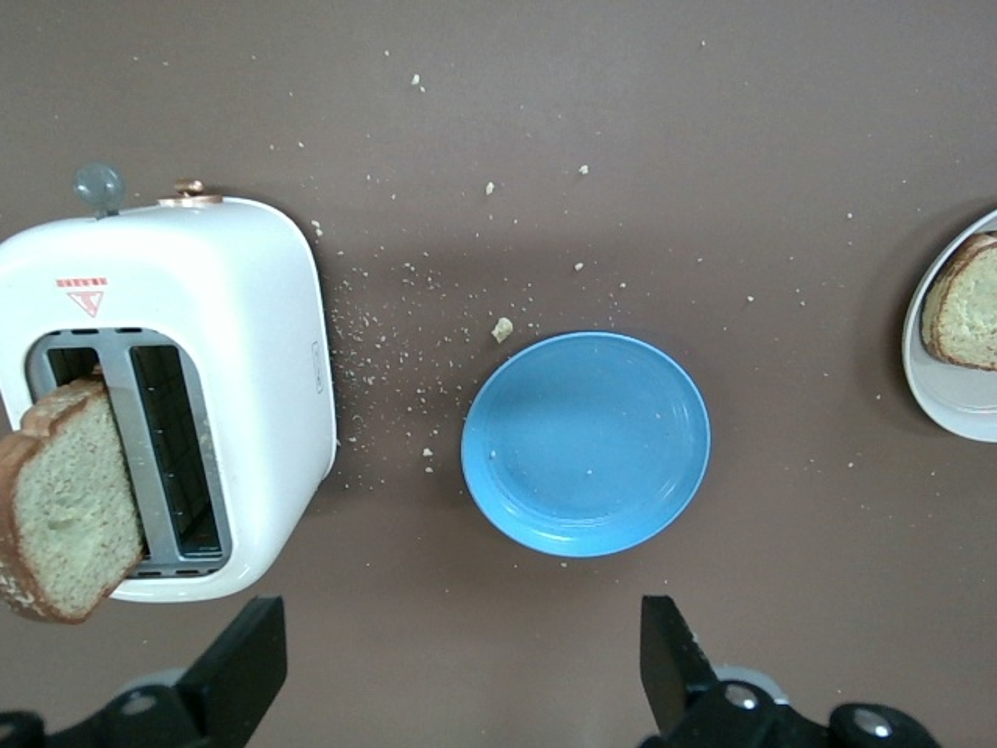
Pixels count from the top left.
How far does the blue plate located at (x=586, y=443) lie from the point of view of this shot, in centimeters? 49.6
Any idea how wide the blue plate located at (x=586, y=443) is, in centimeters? 19.6
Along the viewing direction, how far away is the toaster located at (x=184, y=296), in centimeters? 29.4
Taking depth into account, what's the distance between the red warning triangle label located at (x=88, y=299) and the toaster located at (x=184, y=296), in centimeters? 4.6
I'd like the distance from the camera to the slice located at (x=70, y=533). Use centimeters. 29.3
